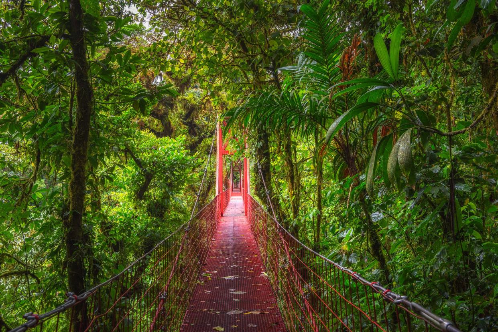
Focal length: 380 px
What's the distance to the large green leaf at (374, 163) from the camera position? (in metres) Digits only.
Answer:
4.98
